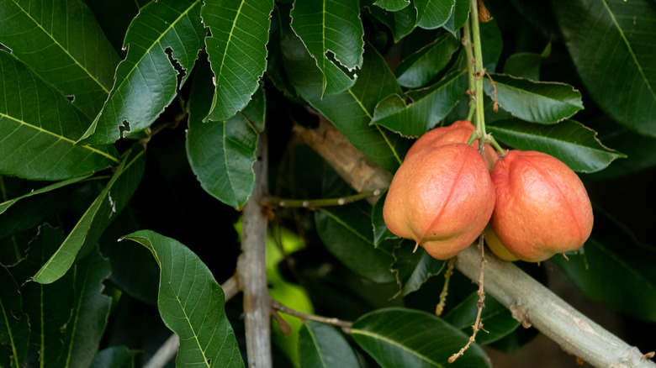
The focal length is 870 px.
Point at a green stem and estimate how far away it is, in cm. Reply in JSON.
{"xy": [319, 201], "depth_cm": 74.3}
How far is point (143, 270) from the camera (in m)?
0.751
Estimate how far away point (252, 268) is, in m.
0.719
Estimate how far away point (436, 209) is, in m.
0.533
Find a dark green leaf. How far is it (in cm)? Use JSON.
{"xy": [221, 145], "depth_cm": 61.4}
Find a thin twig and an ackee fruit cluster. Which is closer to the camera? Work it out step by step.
Thin twig: at (313, 317), depth: about 72.0 cm
Ackee fruit cluster: at (485, 197), depth: about 54.3 cm
Compare the depths: 54.3 < 72.0
Closer to the camera: ackee fruit cluster
